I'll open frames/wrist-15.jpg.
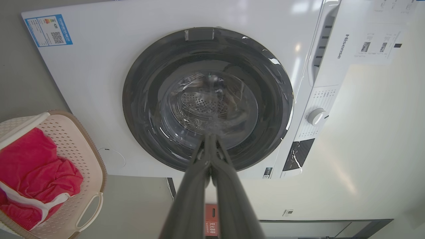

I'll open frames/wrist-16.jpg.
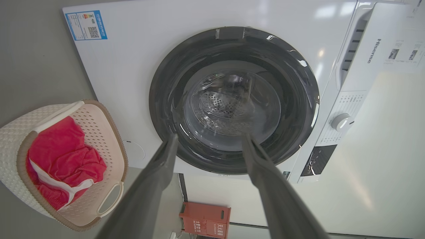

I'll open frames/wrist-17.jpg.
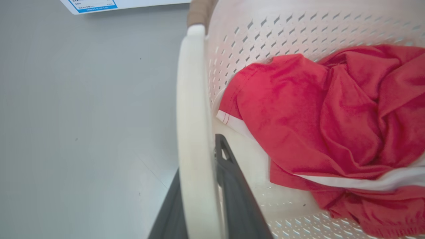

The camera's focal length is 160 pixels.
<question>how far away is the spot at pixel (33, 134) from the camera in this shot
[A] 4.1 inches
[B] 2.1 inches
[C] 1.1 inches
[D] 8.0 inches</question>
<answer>D</answer>
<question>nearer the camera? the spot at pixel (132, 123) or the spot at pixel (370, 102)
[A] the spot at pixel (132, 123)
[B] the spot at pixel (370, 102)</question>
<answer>B</answer>
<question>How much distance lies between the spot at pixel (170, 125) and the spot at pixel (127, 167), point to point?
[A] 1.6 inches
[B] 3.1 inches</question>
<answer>B</answer>
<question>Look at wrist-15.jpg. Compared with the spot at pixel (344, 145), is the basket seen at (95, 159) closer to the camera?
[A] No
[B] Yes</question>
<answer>B</answer>
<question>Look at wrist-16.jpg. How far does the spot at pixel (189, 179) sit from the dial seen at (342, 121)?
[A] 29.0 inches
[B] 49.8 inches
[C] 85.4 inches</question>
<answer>B</answer>
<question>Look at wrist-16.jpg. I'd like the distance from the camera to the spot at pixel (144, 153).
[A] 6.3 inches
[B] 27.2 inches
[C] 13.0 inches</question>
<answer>B</answer>
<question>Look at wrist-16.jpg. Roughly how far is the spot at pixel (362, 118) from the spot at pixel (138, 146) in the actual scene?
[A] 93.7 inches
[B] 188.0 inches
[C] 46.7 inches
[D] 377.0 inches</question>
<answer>C</answer>
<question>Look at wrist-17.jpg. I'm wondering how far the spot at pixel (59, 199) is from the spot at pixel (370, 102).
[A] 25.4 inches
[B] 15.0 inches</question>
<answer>B</answer>
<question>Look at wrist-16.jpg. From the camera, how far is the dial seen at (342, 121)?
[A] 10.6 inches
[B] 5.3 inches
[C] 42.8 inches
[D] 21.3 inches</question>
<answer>D</answer>
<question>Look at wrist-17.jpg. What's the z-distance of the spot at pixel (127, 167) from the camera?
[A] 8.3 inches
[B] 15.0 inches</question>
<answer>A</answer>
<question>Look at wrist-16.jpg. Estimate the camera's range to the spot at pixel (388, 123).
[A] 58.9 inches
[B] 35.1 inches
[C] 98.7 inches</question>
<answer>B</answer>
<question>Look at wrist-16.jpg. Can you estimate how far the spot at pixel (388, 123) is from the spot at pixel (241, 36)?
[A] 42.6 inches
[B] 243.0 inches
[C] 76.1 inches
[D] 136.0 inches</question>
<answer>A</answer>
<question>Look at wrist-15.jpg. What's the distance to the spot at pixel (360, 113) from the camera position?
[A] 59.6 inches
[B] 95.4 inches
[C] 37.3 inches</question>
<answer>C</answer>
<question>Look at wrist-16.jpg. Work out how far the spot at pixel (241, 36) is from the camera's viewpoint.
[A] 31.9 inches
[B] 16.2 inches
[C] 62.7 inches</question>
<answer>B</answer>
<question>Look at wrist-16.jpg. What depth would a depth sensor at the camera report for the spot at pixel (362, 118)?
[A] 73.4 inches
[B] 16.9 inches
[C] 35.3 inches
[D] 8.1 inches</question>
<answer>C</answer>
